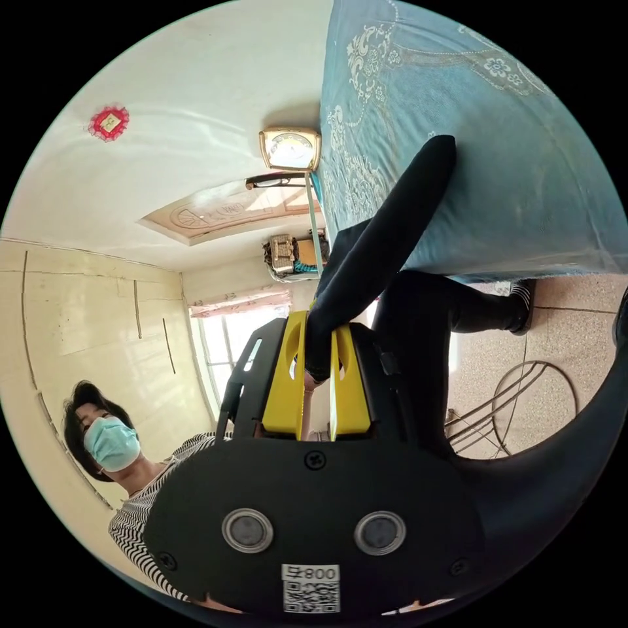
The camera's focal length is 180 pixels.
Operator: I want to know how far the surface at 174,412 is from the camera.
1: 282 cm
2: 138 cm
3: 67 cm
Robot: 1: 282 cm
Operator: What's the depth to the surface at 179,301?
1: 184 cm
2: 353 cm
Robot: 2: 353 cm
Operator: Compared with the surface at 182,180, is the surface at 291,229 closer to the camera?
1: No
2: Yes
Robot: 1: No
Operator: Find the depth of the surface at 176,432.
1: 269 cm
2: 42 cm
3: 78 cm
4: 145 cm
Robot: 1: 269 cm
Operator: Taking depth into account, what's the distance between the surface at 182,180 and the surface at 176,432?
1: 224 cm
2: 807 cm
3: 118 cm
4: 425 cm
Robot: 4: 425 cm
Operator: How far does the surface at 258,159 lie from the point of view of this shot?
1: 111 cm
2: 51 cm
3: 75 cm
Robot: 1: 111 cm
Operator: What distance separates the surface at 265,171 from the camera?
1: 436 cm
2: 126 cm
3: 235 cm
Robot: 2: 126 cm
